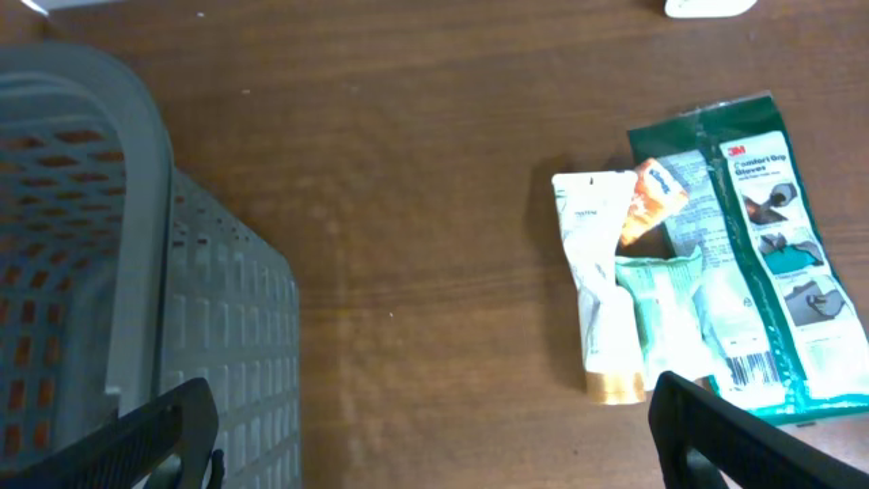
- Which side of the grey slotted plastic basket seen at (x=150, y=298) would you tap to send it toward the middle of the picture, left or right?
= left
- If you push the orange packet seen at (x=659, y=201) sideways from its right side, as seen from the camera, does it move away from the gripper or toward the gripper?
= toward the gripper
